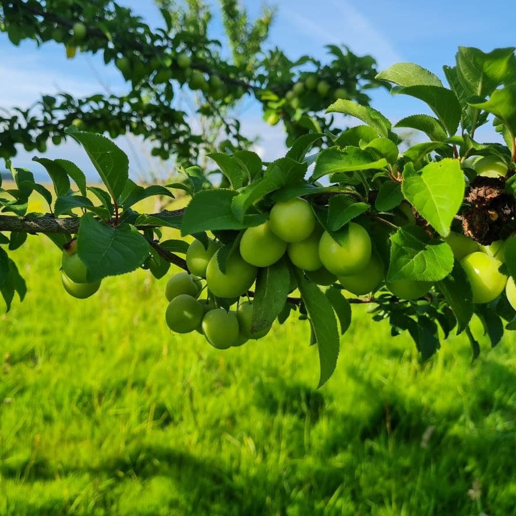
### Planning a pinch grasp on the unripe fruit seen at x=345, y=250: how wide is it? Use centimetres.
Close to 2.5 centimetres.

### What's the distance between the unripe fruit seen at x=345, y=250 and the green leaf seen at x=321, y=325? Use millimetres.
Roughly 50 millimetres.

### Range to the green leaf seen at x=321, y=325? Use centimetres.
35.9 centimetres or so.

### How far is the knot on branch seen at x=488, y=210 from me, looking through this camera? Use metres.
Its depth is about 0.347 metres.

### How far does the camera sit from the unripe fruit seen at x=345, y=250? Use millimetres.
327 millimetres.

